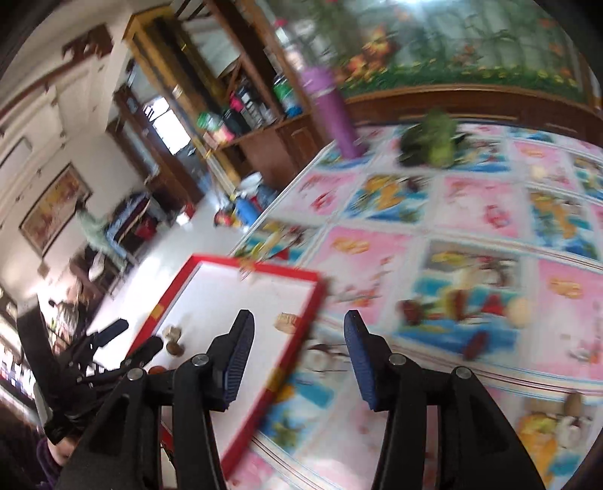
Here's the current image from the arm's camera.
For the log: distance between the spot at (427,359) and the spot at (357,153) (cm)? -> around 44.1cm
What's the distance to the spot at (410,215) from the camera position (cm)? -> around 29.2cm
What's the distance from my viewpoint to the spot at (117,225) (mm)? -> around 2778mm
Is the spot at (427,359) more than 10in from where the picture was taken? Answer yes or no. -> no
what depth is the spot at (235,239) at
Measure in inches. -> around 81.7in
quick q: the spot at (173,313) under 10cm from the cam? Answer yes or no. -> no
